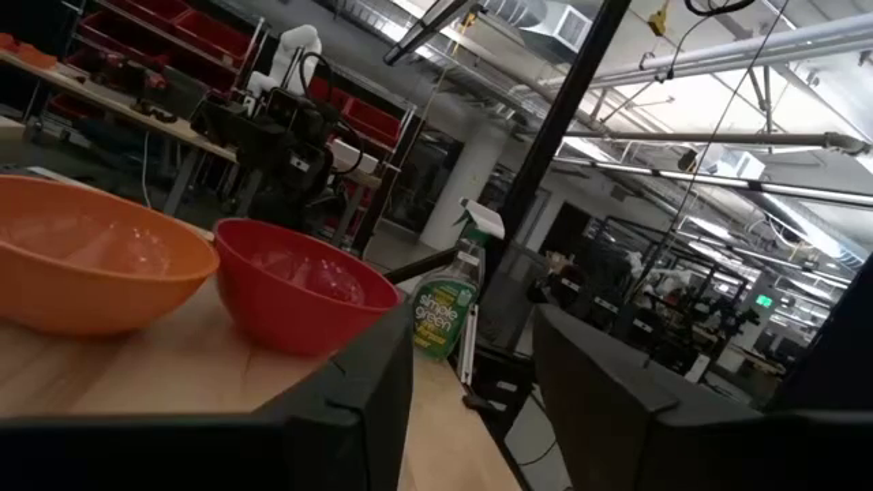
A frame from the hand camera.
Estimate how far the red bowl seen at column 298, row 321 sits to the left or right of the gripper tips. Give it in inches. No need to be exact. left by 7 in
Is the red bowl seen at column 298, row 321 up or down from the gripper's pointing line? down
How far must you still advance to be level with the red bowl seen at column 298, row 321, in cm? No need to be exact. 35 cm
